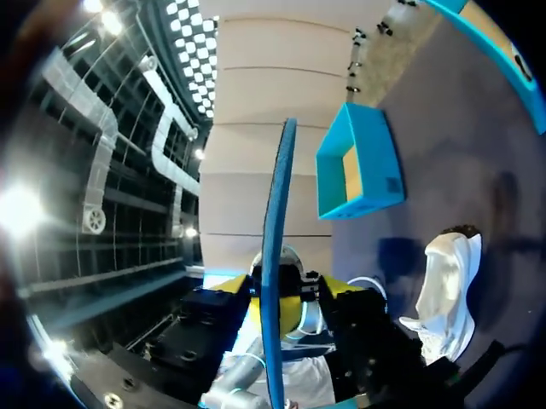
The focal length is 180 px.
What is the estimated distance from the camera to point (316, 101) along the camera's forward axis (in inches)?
80.67

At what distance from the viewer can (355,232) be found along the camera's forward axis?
2.263 ft

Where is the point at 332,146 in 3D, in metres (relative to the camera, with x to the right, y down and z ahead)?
(0.195, -0.264, 0.696)

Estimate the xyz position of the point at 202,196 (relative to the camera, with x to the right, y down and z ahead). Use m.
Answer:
(-0.910, -0.147, 1.836)

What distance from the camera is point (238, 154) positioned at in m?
1.906

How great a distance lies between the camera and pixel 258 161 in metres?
1.896

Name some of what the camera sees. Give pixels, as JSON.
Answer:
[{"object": "insole", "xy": [277, 239]}]

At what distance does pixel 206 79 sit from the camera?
12.961 ft

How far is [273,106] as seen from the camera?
202.9 cm

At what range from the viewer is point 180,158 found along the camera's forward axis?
511.8 cm

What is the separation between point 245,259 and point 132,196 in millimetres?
3850

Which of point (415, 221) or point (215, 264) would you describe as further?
point (215, 264)

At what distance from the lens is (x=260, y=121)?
2107mm

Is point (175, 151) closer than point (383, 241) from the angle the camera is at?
No

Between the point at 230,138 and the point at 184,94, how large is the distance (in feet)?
14.441

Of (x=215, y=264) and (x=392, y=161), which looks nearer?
(x=392, y=161)

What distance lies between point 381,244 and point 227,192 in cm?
166.1

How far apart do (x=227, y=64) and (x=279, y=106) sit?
94.9 centimetres
